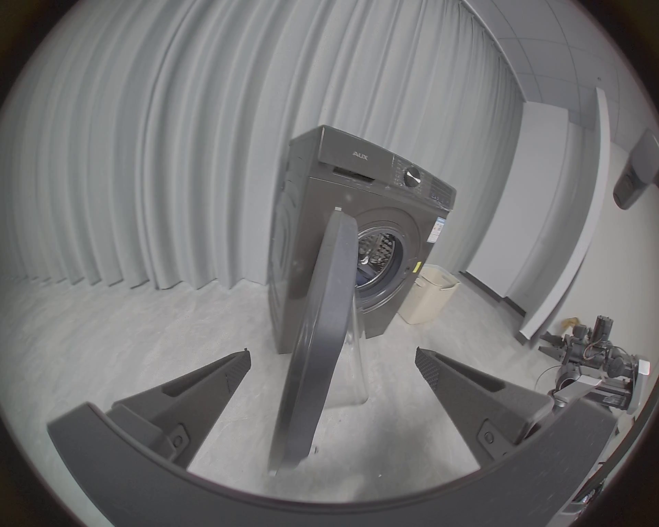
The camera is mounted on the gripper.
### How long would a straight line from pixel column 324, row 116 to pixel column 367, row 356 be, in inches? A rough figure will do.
Roughly 47 inches

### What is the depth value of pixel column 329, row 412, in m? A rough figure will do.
Roughly 0.55 meters

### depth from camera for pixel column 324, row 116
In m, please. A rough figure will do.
Roughly 0.69 meters

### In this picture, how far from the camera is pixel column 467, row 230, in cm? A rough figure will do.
Roughly 177 centimeters

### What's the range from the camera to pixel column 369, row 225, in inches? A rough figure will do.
Roughly 21 inches

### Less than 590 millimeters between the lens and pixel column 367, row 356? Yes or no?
No

